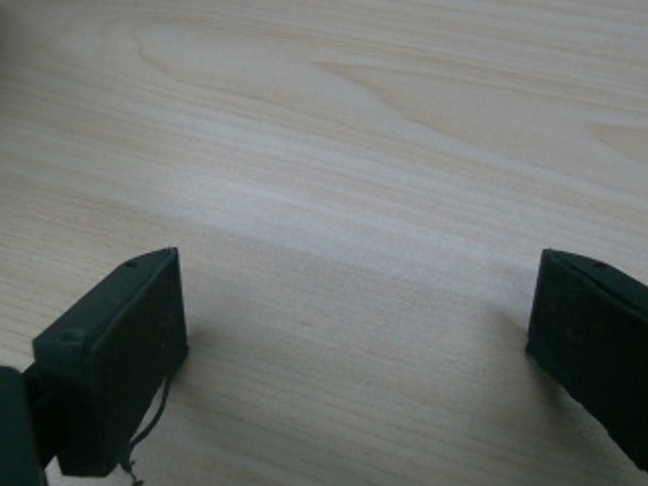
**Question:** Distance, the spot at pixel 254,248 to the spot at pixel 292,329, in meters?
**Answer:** 0.025 meters.

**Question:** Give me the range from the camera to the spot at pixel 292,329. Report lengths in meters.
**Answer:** 0.106 meters.

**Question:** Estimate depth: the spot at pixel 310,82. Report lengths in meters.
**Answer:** 0.146 meters.

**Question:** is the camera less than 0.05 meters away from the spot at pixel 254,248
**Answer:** No.

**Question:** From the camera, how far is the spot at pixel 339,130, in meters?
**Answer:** 0.136 meters.

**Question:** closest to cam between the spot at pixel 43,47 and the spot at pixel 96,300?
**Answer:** The spot at pixel 96,300.

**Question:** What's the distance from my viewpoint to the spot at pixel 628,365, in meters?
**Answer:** 0.068 meters.

